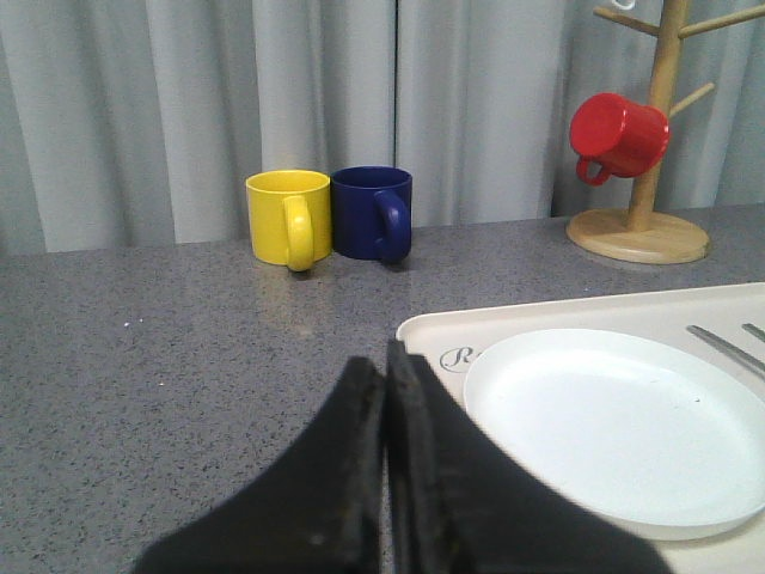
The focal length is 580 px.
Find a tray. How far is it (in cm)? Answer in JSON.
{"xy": [450, 340], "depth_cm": 47.5}
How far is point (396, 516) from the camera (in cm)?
10.2
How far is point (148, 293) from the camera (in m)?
0.559
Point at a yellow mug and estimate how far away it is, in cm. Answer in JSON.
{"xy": [291, 220], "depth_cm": 56.5}
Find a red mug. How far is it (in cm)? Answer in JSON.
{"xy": [619, 134], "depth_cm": 55.3}
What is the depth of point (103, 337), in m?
0.486
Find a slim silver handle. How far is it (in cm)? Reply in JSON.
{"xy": [729, 349], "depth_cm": 45.6}
